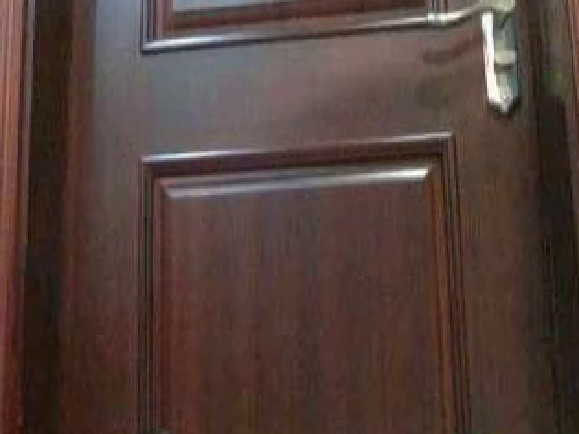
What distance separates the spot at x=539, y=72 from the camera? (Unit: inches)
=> 33.1 in
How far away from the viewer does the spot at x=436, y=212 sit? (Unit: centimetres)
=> 84.5 cm
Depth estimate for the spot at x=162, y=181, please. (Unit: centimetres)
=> 89.3 cm
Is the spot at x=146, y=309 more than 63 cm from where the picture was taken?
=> yes
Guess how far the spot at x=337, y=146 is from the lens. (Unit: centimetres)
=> 87.4 cm
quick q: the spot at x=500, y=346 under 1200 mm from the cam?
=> yes
